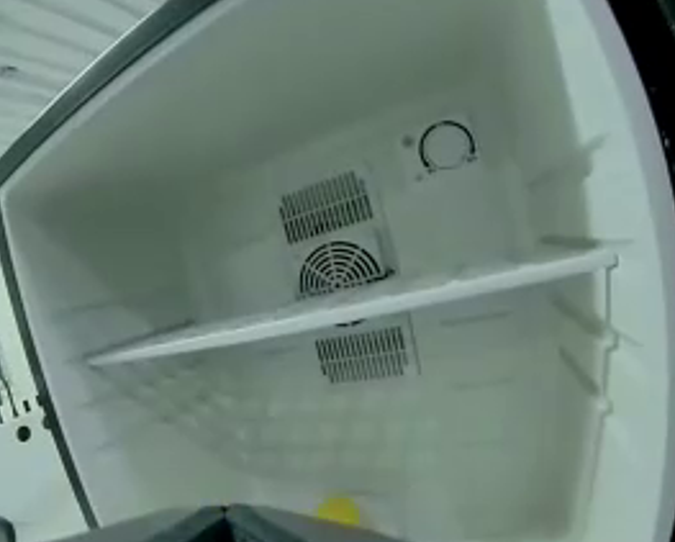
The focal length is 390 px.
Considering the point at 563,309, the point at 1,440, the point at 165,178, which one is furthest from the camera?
the point at 1,440

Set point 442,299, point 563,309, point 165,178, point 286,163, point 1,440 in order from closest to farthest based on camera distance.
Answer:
point 442,299, point 563,309, point 165,178, point 286,163, point 1,440

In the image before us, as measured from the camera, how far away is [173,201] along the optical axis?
0.396 metres

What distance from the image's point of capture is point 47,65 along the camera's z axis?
197.4cm

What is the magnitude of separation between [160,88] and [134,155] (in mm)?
88

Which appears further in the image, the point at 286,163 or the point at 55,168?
the point at 286,163

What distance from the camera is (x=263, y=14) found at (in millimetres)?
171

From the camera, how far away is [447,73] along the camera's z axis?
307 millimetres

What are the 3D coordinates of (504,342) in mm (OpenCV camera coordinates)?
(147, 59, 338)

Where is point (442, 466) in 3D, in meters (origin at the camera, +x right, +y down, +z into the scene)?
(0.112, 0.188, 0.362)

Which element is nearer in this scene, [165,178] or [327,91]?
[327,91]

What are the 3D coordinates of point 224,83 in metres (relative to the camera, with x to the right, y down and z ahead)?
(-0.064, -0.118, 0.225)

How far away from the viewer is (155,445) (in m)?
0.318

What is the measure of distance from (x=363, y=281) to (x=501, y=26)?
0.226 m

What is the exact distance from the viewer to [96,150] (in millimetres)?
235

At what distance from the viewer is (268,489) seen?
0.427 metres

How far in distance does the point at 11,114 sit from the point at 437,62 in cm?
328.0

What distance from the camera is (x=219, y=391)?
0.425 meters

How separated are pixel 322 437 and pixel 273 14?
0.383m

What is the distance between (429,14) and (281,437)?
0.412 meters

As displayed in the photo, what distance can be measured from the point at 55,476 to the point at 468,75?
2868 millimetres

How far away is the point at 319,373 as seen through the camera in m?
0.399

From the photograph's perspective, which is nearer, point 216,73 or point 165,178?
point 216,73
